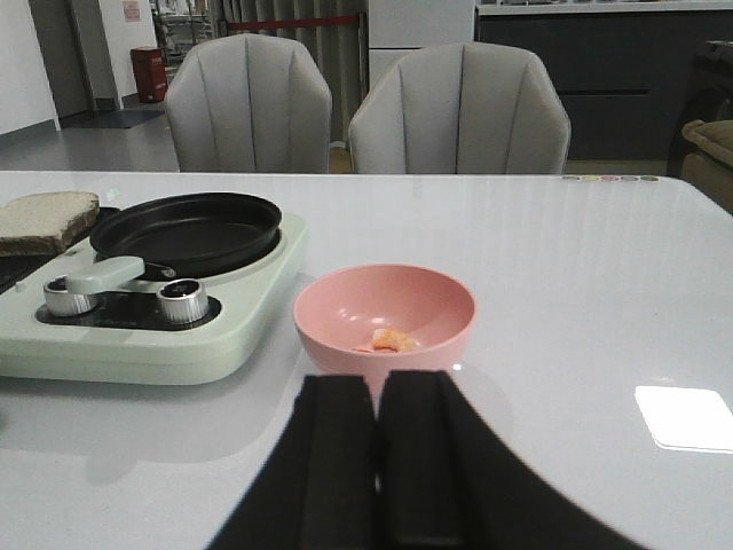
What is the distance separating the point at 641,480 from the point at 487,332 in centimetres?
16.9

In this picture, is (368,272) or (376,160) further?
(376,160)

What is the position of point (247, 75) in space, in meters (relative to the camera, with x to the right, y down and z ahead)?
(-0.357, -0.577, 1.754)

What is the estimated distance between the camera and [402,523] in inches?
2.99

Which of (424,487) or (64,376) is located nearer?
(424,487)

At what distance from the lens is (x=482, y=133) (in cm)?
129.0

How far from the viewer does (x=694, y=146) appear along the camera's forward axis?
1.52 m

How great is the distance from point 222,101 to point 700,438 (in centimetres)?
163.3

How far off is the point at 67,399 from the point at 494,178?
2.167ft

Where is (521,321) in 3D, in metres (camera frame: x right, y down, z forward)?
(0.137, 0.052, 0.490)

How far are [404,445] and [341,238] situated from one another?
0.58 metres

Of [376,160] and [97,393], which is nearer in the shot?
[97,393]

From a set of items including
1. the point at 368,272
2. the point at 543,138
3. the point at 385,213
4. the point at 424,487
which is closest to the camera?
the point at 424,487

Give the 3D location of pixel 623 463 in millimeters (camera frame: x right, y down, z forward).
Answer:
(156, 121, 342)

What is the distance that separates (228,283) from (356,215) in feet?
1.07

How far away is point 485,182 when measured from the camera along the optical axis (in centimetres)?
85.5

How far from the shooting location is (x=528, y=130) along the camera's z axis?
1.22m

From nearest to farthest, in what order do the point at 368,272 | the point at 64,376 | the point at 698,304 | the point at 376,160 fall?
1. the point at 64,376
2. the point at 368,272
3. the point at 698,304
4. the point at 376,160

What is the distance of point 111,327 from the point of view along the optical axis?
388 mm

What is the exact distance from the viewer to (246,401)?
15.80 inches

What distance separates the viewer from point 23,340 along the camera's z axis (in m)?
0.38

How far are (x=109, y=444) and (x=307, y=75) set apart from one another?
4.842 feet

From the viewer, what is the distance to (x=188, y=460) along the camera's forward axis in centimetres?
35.5
